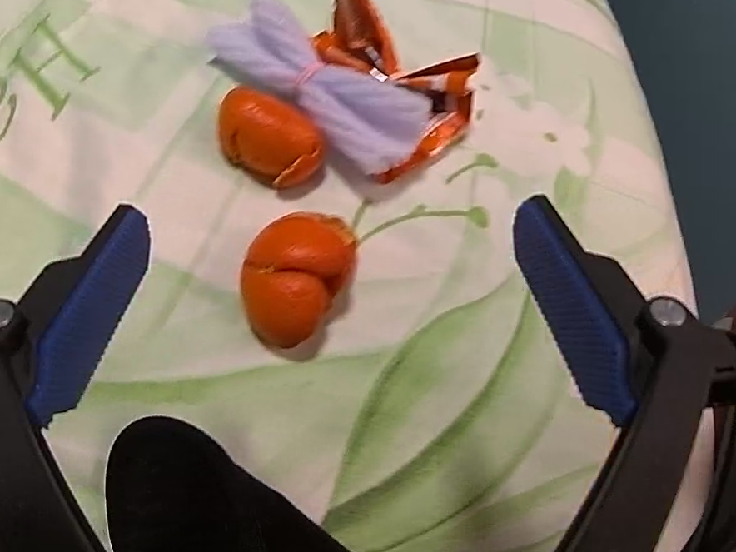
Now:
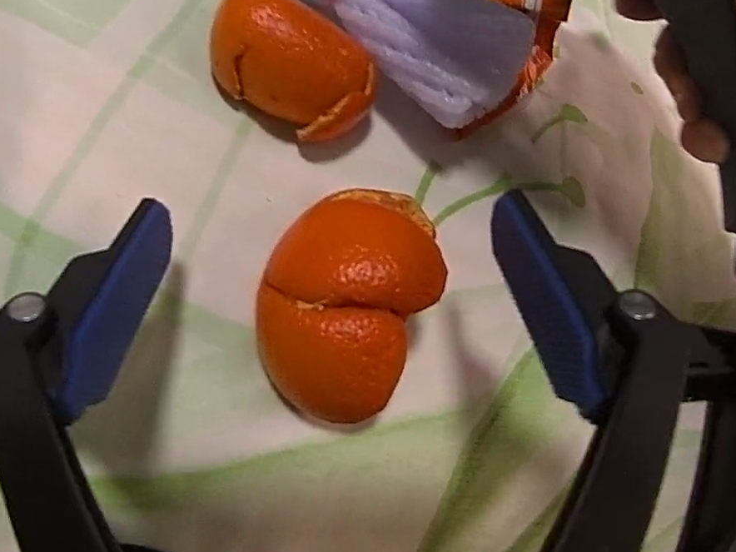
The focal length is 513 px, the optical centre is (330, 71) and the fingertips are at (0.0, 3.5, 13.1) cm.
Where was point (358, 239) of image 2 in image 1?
[294, 235]
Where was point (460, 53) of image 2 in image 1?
[381, 126]
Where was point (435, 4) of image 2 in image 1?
[364, 93]
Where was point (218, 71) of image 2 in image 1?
[223, 144]
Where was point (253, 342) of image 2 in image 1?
[239, 302]
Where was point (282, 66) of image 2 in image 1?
[260, 139]
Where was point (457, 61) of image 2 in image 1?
[379, 131]
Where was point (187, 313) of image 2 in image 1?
[201, 287]
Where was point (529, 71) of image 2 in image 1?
[437, 133]
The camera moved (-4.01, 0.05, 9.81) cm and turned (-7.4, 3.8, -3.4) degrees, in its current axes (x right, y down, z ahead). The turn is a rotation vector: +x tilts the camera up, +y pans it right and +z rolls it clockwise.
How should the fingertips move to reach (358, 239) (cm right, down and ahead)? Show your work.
In image 1: (294, 235)
Lens distortion: small
With the camera's turn undone = (294, 235) rotated by (7.4, -3.8, 3.4) degrees = (254, 162)
Parallax in x = 254 − 358 = -104 px
Pixels from centre = 254 − 330 = -76 px
Depth = (focal length × move right − pixels from centre × move ahead) / parallax = (513 × (-4.01) − (-76) × 9.81) / (-104) = (-2057.13 − (-745.56)) / (-104) = -1311.57 / (-104) = 12.6 cm
Right of the camera ≈ 0.7 cm
Down from the camera ≈ 4.3 cm
From the fingertips = (right, down, depth) − fingertips = (0.7, 4.3, 12.6) − (0.0, 3.5, 13.1) = (0.7, 0.8, -0.5) cm
Would the fingertips close on that exact spot? yes
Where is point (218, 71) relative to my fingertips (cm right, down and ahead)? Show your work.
In image 1: (223, 144)
Lens distortion: too large to triangulate
Depth ≈ 17.5 cm
Right of the camera = (x − centre x) × depth / focal length = (218 − 330) × 17.5 / 513 = -3.8 cm
Down from the camera = (y − centre y) × depth / focal length = (71 − 71) × 17.5 / 513 = 0.0 cm
From the fingertips = (right, down, depth) − fingertips = (-3.8, 0.0, 17.5) − (0.0, 3.5, 13.1) = (-3.8, -3.5, 4.4) cm
Would the fingertips close on that exact spot? no
